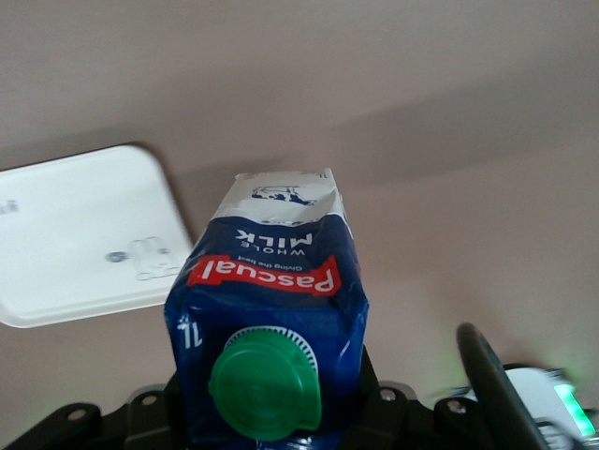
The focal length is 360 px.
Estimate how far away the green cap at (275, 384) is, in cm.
9.1
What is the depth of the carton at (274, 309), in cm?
9.4
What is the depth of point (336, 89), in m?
0.377
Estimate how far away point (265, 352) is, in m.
0.088
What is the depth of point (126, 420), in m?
0.105
